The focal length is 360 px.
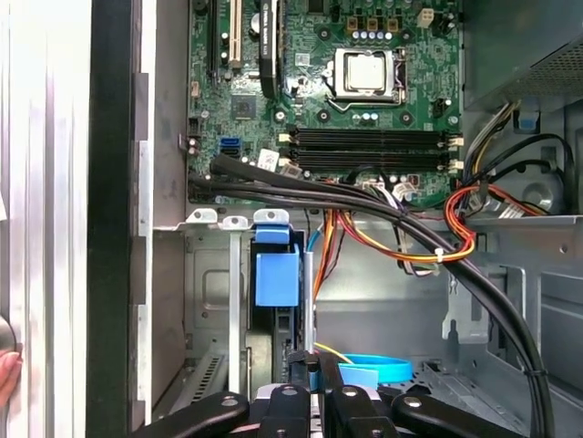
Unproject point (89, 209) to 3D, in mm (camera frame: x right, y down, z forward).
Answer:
(-90, -6, 160)

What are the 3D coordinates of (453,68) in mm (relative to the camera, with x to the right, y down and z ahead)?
(149, -142, 329)

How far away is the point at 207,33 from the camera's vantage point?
1.041 ft

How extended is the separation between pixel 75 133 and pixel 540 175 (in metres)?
0.439

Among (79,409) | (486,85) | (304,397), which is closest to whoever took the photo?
(304,397)

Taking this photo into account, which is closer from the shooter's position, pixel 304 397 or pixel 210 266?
pixel 304 397

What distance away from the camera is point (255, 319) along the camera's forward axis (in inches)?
7.18

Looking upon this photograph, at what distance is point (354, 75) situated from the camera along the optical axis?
1.047 ft

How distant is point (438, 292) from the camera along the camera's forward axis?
34.2cm

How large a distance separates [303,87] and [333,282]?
0.591 ft

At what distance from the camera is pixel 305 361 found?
14.8 cm

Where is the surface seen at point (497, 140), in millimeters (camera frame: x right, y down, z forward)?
(193, -78, 334)

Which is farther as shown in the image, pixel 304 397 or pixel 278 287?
pixel 278 287

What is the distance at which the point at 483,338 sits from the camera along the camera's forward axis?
0.924ft

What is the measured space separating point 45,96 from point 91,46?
0.221 meters

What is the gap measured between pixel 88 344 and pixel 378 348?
0.256 meters

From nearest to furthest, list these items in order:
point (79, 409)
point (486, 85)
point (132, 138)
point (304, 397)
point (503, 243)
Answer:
point (304, 397) < point (132, 138) < point (503, 243) < point (486, 85) < point (79, 409)

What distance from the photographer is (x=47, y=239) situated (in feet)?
1.078

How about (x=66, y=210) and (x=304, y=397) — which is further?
(x=66, y=210)

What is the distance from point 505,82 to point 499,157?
0.210ft

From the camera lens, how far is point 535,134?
338mm

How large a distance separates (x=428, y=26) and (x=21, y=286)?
44.4cm

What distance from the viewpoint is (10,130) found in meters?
0.328
